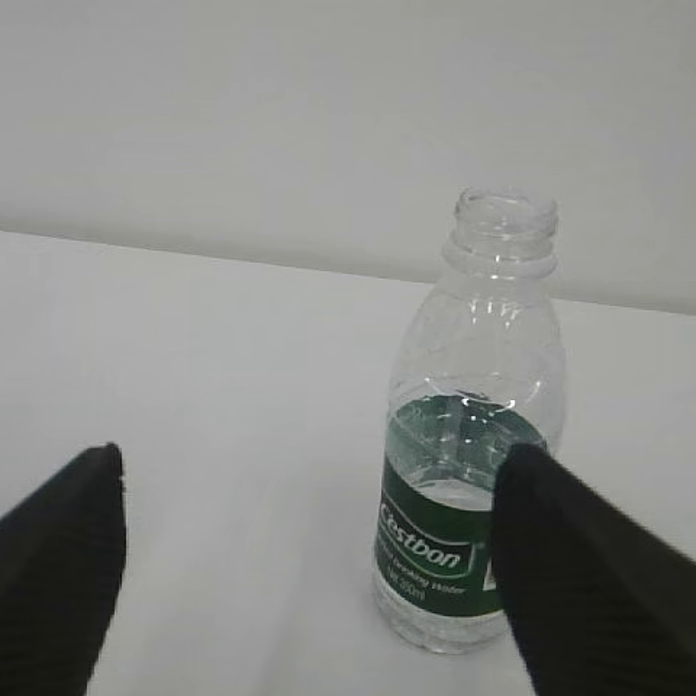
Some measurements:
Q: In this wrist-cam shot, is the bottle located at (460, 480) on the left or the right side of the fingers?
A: right
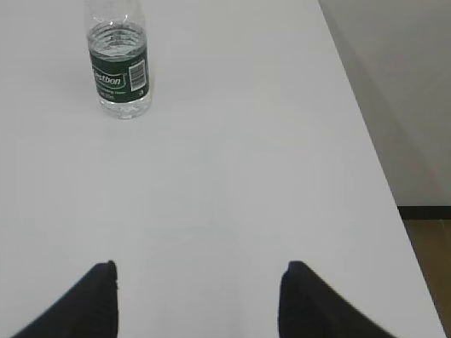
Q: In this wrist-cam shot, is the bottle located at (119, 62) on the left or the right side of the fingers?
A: left
